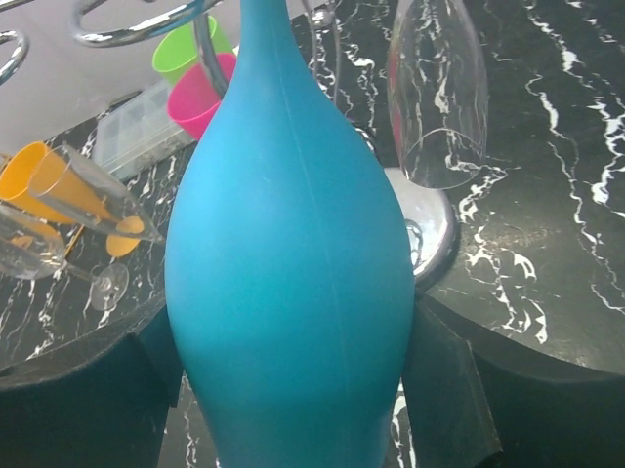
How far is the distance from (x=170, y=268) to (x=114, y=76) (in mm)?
801

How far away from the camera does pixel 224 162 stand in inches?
3.44

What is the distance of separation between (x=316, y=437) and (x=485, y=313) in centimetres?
29.5

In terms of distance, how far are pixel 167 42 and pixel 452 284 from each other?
1.330 feet

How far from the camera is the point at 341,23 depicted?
631 millimetres

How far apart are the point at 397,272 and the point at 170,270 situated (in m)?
0.054

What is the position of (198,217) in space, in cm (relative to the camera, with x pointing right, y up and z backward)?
(-2.4, 0.3, -9.0)

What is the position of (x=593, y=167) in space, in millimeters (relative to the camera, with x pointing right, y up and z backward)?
(248, 59, -379)

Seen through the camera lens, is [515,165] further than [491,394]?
Yes

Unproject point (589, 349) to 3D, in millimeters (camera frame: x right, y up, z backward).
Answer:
(206, -86, -317)

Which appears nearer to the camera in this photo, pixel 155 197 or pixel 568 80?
pixel 568 80

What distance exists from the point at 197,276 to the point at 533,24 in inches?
20.97

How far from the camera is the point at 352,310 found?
91 mm

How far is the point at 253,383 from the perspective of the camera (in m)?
0.094

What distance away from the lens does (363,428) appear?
0.352 ft

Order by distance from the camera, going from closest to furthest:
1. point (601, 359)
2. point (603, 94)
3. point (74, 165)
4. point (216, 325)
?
point (216, 325) → point (601, 359) → point (74, 165) → point (603, 94)

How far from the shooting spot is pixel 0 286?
69.7 centimetres

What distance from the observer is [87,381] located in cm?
7.2

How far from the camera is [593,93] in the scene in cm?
41.2

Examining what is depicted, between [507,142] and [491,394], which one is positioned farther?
[507,142]

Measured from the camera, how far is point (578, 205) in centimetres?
36.9

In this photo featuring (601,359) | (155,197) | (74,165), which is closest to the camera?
(601,359)

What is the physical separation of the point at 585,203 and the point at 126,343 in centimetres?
39.4
